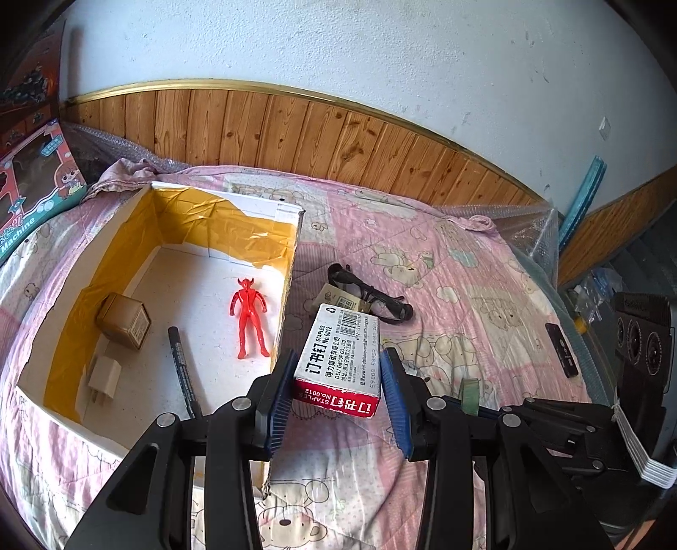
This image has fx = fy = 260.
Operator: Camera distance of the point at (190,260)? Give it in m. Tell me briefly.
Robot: The z-distance from the camera to the point at (190,260) is 0.351 m.
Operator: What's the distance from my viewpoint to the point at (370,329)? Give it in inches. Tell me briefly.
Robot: The point at (370,329) lies at roughly 5.5 in from the camera.
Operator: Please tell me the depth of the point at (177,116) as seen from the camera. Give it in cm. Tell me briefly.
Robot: The distance between the lens and the point at (177,116) is 41.2 cm.
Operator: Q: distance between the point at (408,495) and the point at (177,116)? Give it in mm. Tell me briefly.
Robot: Measured in 3D, the distance from the point at (408,495) to the point at (177,116) is 795 mm.
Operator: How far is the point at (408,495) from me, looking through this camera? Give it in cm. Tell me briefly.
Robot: The point at (408,495) appears at a camera distance of 21.9 cm.
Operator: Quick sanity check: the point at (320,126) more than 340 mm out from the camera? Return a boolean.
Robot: true
